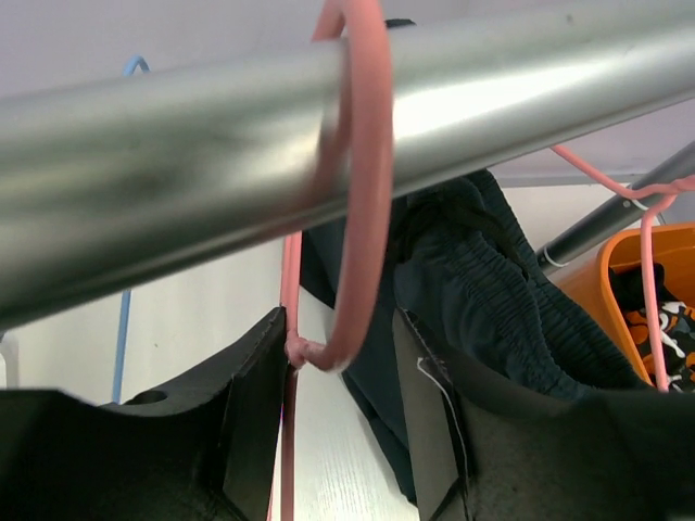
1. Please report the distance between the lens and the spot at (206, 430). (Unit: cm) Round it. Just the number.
6
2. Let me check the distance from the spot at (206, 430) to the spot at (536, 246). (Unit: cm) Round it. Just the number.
68
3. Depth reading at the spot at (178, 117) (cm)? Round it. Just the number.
8
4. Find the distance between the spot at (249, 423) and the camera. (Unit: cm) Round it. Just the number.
9
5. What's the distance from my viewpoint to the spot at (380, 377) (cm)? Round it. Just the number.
47
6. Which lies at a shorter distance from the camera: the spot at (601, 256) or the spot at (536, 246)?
spot at (601, 256)
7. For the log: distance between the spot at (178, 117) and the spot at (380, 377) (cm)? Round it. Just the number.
42
